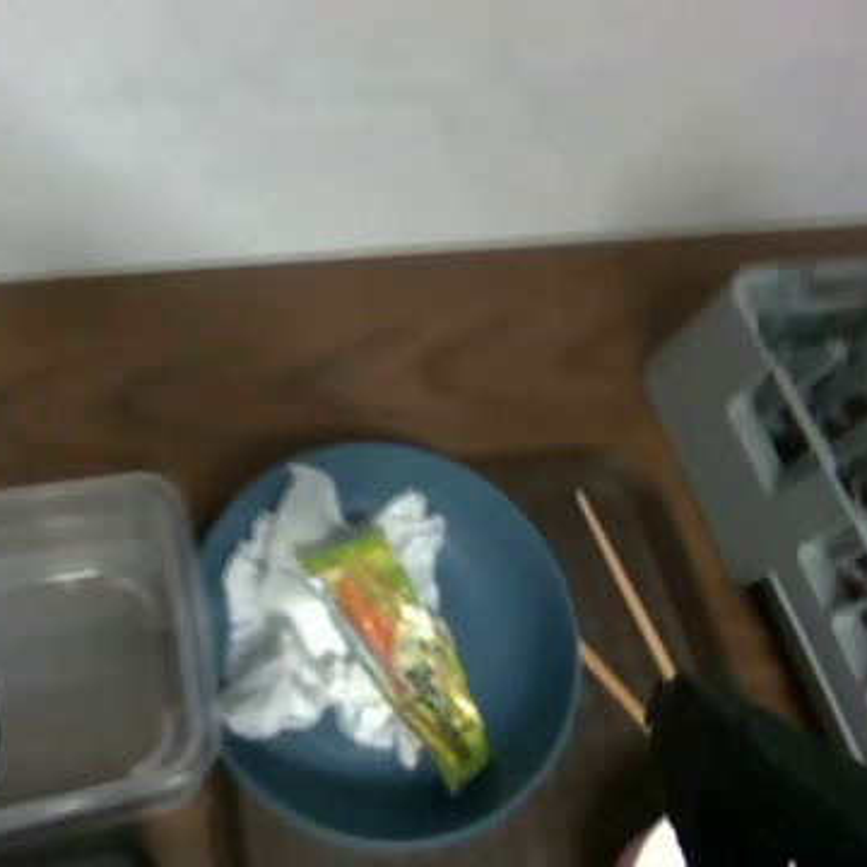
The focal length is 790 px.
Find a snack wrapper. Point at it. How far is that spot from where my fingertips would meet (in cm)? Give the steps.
Where the fingertips would meet: pixel (314, 711), depth ≈ 9.5 cm
Snack wrapper: pixel (398, 634), depth ≈ 41.0 cm
Ahead = object depth - fingertip depth = 41.0 - 9.5 = 31.5 cm
Right of the fingertips ≈ 4.1 cm
Down from the fingertips ≈ 7.1 cm
Straight-line distance = √(ahead² + right² + down²) = √(31.5² + 4.1² + 7.1²) = 32.5 cm
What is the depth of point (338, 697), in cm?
39.2
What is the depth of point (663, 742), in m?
0.09
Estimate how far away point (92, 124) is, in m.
0.42
